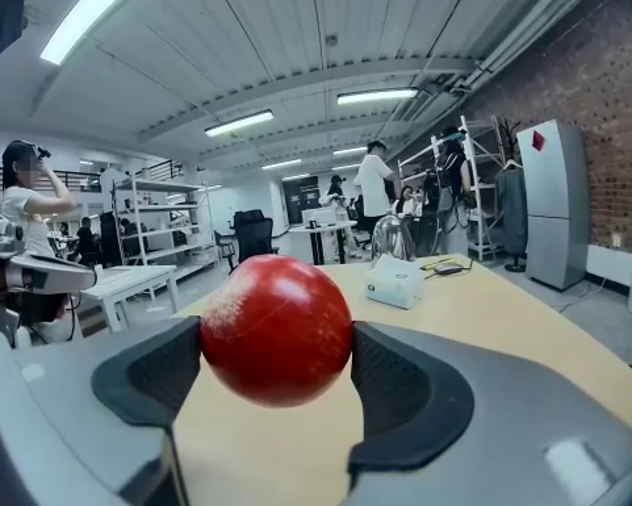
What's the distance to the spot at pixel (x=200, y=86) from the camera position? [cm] The camera is 175.1 cm from the spot at pixel (x=200, y=86).
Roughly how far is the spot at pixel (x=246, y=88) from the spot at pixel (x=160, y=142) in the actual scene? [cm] Just about 230.4 cm.
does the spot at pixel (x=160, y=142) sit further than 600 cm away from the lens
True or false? False.
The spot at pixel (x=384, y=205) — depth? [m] Close to 2.265 m.
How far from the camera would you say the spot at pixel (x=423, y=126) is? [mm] That's 3809 mm.
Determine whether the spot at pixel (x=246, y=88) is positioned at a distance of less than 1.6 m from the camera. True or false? False.
